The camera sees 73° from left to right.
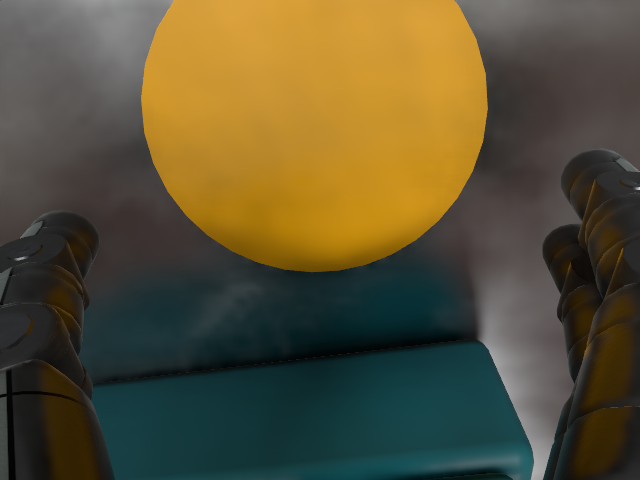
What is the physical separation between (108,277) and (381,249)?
0.359 ft

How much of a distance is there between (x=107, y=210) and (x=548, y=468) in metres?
0.15

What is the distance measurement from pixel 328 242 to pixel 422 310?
0.06 metres

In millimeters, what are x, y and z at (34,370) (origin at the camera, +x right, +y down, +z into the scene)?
(-46, 21, 70)

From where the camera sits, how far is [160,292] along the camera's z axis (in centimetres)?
17.9

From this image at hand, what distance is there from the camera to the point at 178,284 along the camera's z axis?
0.18 metres

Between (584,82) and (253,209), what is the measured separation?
112 millimetres

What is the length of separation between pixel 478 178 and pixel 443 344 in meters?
0.08

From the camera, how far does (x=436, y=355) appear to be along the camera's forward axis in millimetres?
184

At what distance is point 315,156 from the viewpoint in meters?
0.14

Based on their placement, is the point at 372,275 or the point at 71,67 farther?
the point at 372,275

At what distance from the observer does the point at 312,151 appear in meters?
0.14

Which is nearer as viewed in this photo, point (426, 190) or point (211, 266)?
point (426, 190)

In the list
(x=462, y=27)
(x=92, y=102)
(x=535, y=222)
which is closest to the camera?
(x=462, y=27)

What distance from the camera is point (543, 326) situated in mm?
192

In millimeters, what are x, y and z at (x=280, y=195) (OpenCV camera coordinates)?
(-13, -15, 143)

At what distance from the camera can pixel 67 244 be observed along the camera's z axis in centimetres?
10.9

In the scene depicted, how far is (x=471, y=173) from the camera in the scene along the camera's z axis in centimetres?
15.1

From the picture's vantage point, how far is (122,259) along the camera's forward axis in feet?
0.56

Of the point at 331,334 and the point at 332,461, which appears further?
the point at 331,334

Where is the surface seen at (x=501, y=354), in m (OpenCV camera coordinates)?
(0.084, 0.053, 0.201)

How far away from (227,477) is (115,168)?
116 mm

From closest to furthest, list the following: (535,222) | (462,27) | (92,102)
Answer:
1. (462,27)
2. (92,102)
3. (535,222)
